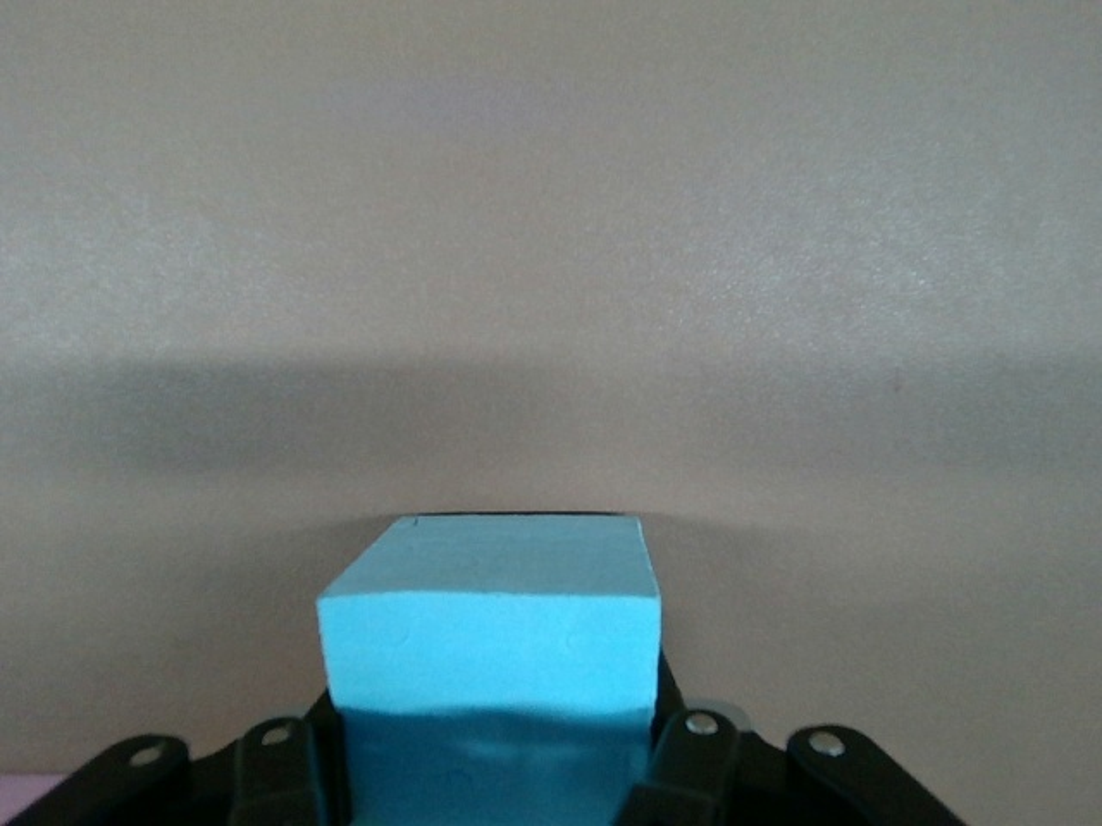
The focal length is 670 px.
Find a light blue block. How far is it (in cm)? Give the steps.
Position in the image: (491, 641)
Opposite edges: (328, 670), (656, 670)
Size in the image = 656 - 328 = 328 px
Real size: about 5.7 cm
Depth = focal length * real size / size in the image = 670 * 5.7 / 328 = 11.6 cm
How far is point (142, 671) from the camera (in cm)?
18.4
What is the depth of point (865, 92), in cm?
16.4
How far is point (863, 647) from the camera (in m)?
0.182
